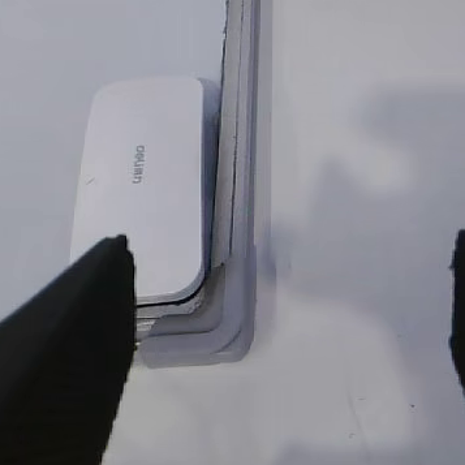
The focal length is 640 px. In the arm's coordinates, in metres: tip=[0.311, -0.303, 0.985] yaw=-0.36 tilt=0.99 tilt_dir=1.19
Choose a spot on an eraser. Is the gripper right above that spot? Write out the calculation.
Eraser: pixel (142, 188)
Where the gripper would land: (270, 433)
Offset right in the picture ≈ -0.065 m
Offset up in the picture ≈ 0.110 m
Picture right, in the arm's axes = (cos(yaw), sin(yaw)) = (cos(-0.36), sin(-0.36)) = (0.936, -0.352)
Picture up, in the arm's axes = (-sin(yaw), cos(yaw)) = (0.352, 0.936)
Move = offset right · picture right + offset up · picture up = -0.065 · (0.936, -0.352) + 0.110 · (0.352, 0.936) = (-0.022, 0.126) m
Goal = tip + move = (0.311, -0.303) + (-0.022, 0.126) = (0.289, -0.177) m
Distance to move = √((-0.022)² + 0.126²) = 0.128 m
Lined up (within 0.02 m)? 0.128 ≥ 0.02, so no
